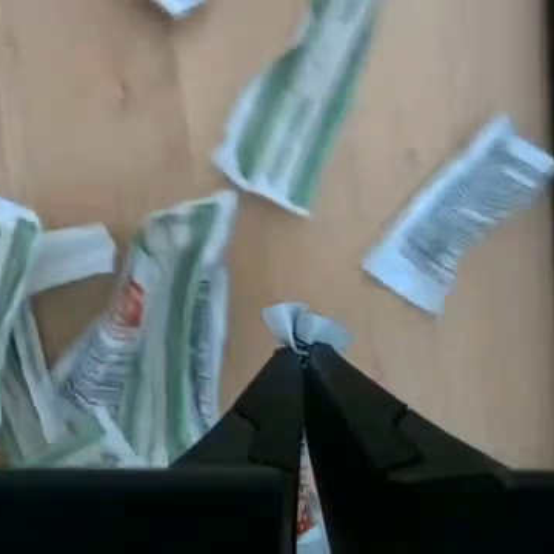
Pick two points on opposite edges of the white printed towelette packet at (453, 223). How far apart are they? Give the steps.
Real size ~ 6.1 cm
Edge pixels: (396, 292), (524, 140)
Size in pixels = sqrt((524 - 396)**2 + (292 - 140)**2) = 199 px
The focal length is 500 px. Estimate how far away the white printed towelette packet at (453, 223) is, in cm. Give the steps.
Depth = focal length * real size / size in pixels = 500 * 6.1 / 199 = 15.3 cm
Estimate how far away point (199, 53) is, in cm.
14.7
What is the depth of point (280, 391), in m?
0.080
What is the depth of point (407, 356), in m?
0.160
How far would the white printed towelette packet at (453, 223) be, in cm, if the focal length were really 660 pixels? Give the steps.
Depth = focal length * real size / size in pixels = 660 * 6.1 / 199 = 20.2 cm
